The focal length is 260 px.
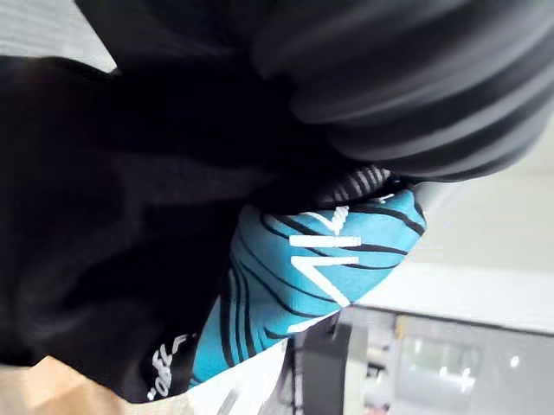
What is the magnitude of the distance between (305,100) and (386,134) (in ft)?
0.075

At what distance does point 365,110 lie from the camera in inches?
2.40

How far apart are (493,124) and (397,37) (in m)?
0.032

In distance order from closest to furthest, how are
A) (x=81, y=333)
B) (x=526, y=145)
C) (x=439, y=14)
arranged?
(x=439, y=14), (x=526, y=145), (x=81, y=333)

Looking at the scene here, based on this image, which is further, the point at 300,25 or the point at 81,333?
the point at 81,333

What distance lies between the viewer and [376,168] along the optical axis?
0.081 meters

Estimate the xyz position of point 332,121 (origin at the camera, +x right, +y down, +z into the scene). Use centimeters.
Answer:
(1.4, -2.6, 7.2)

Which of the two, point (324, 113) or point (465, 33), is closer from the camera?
point (465, 33)

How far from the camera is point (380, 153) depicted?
7.3 cm

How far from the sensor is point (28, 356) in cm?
17.5

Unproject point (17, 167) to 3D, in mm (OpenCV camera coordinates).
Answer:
(-144, -26, 141)

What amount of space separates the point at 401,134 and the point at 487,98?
0.018 meters

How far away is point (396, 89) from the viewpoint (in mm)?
54

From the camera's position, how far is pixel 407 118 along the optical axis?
0.205ft

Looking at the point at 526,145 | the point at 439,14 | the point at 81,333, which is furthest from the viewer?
the point at 81,333

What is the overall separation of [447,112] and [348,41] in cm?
2.6

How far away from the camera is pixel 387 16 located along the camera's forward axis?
45mm

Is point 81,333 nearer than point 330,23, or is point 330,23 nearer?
point 330,23

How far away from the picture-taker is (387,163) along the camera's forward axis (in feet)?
0.259

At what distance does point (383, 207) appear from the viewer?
8.0 cm

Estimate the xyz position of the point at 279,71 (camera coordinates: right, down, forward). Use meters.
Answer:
(-0.001, -0.036, 0.065)

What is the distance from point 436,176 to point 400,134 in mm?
22
